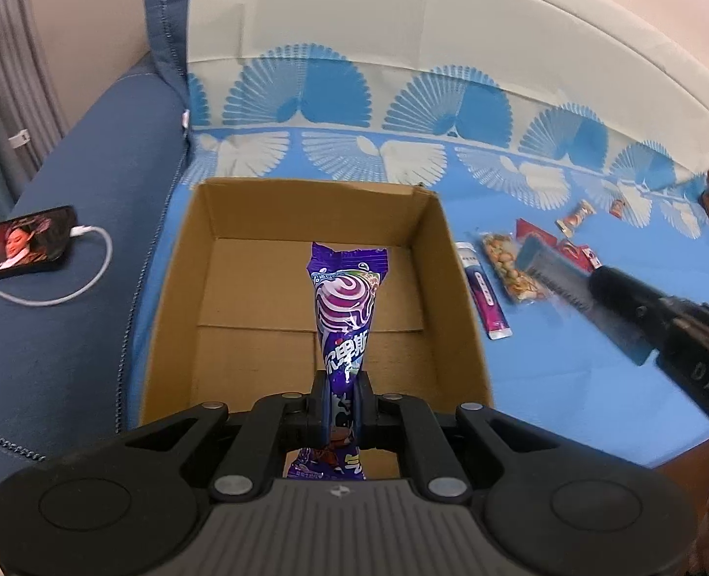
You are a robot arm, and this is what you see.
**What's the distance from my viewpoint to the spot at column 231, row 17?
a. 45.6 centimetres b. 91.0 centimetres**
a

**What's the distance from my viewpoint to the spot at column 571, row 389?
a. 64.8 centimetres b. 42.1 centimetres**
b

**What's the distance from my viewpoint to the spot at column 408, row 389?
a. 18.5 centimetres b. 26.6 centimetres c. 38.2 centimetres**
c

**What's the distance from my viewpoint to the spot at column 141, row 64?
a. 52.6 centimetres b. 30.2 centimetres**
a

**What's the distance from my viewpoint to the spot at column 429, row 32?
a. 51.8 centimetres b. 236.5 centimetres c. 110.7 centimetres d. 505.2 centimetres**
a

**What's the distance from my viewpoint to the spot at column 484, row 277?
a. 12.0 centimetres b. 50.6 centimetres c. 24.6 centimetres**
b

